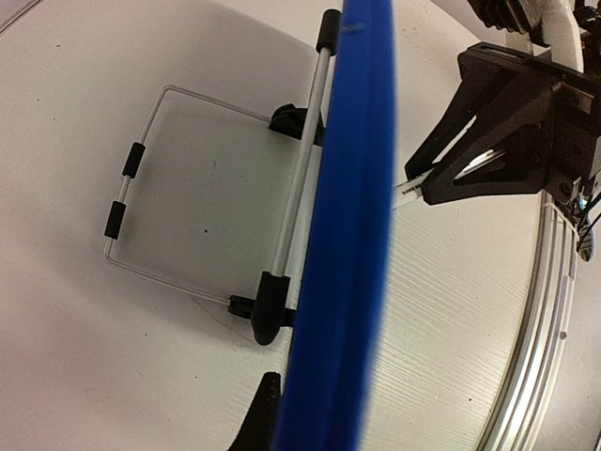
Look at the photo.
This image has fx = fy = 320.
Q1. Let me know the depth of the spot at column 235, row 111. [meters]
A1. 0.27m

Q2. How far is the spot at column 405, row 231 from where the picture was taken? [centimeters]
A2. 28cm

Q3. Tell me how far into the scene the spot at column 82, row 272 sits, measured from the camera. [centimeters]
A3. 20cm

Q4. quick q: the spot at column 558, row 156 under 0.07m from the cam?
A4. no

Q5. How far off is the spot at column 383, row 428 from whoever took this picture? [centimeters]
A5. 23cm

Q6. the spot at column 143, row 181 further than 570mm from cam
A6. no

